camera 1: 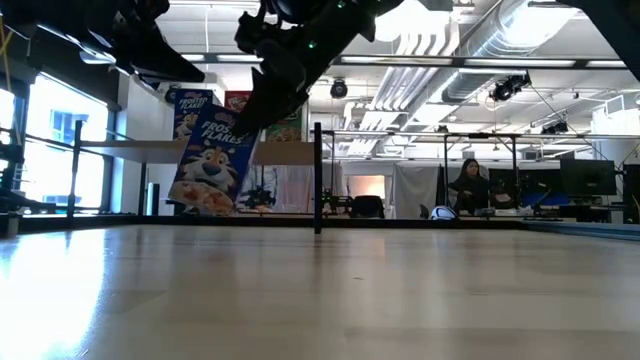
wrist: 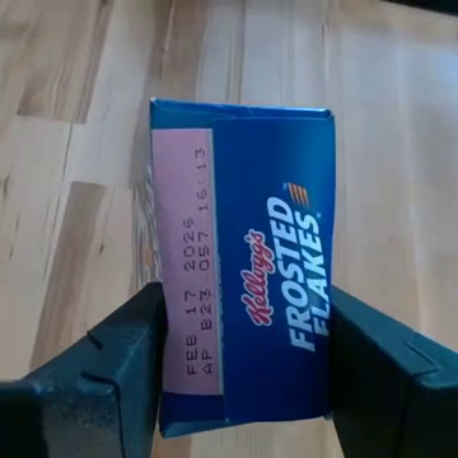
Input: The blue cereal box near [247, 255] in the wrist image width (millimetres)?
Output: 36 mm.
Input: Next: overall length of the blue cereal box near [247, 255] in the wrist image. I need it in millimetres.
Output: 66 mm.
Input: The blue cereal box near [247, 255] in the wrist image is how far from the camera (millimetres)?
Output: 86 mm.
